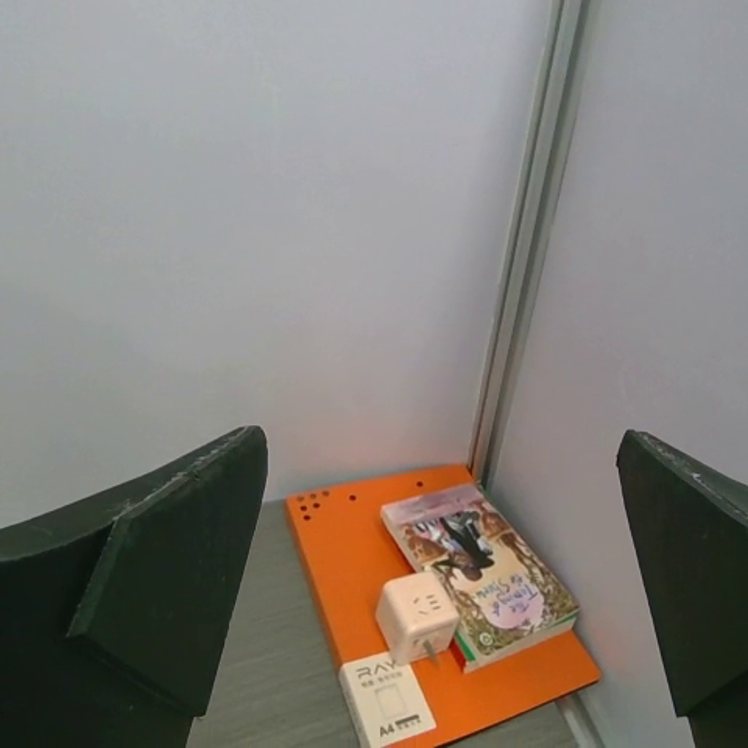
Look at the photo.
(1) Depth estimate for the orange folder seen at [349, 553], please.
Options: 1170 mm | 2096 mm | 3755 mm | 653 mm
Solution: 653 mm
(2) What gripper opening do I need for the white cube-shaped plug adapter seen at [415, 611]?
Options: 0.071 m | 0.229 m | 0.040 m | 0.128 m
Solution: 0.071 m
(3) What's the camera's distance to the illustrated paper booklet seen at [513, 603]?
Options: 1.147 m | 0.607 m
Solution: 0.607 m
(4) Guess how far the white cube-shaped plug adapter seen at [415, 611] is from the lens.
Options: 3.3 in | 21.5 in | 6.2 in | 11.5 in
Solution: 21.5 in
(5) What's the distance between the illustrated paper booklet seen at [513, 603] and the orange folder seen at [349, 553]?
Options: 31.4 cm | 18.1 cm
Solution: 18.1 cm
